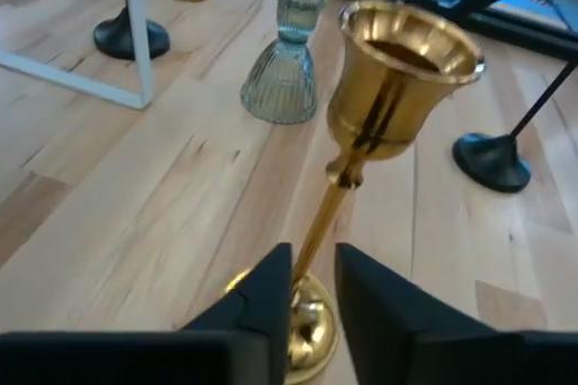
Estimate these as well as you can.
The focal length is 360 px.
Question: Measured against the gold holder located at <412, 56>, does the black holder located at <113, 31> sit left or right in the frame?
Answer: left

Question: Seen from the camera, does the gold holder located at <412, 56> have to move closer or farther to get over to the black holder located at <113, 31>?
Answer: farther

